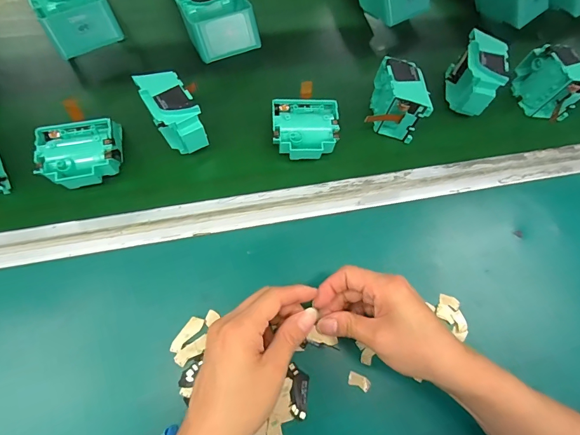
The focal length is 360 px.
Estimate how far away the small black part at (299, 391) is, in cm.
32.7
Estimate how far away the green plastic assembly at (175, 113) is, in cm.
38.5
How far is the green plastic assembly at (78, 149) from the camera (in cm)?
38.1
